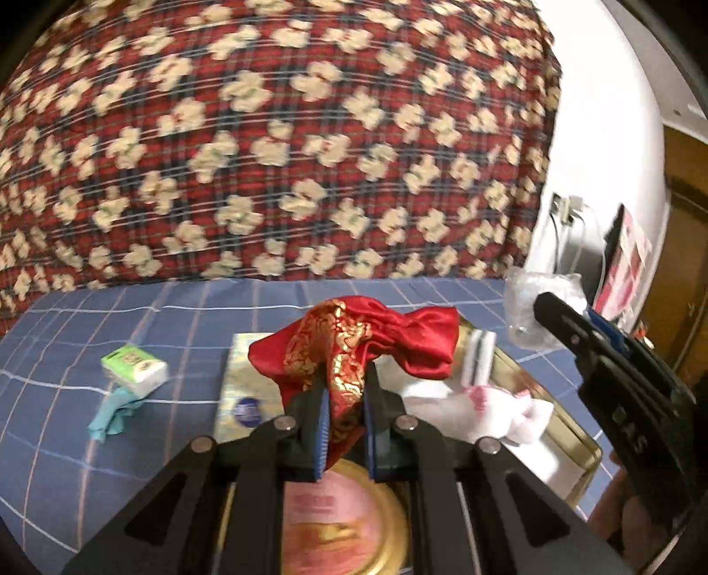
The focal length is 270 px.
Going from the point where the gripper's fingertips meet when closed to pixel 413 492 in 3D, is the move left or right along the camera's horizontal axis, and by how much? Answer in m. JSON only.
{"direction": "right", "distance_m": 0.017}

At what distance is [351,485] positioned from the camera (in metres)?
0.140

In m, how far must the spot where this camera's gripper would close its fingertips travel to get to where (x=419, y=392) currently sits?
0.179

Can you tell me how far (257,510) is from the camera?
1.72 inches

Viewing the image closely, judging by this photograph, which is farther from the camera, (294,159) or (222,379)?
(294,159)

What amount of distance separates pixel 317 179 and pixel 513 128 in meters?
0.511

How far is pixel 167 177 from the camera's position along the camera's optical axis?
1.053 ft

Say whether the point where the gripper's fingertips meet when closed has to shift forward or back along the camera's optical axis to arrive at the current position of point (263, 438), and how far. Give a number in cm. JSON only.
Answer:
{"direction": "back", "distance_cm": 6.2}

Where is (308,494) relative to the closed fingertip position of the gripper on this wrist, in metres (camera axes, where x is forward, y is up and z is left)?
(0.000, -0.080, 0.023)

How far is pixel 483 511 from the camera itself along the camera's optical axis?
0.046 metres

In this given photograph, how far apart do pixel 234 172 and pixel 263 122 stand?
0.091m

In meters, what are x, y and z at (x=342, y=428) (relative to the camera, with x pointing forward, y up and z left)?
(0.099, -0.050, 0.002)

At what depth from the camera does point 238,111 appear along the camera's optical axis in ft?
1.008

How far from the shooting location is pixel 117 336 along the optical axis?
27.5 cm

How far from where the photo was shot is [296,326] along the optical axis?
133 millimetres

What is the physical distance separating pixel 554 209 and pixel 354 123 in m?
0.700

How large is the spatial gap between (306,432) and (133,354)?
0.885 feet

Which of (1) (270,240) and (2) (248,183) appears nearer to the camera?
(2) (248,183)

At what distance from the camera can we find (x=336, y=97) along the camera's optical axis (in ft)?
1.126

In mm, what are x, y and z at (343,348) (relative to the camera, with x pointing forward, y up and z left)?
(105, -18, 1)

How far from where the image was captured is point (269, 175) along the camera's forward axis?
0.386 metres

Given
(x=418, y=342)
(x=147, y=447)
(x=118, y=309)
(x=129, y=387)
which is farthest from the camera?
(x=118, y=309)

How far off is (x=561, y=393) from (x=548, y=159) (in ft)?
1.903

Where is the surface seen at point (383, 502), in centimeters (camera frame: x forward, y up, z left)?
(13.0, -12.1, -2.2)

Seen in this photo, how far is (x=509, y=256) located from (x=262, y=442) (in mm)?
744

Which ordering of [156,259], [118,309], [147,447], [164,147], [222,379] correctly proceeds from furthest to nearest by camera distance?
[156,259], [118,309], [164,147], [222,379], [147,447]

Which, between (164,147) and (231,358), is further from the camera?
(164,147)
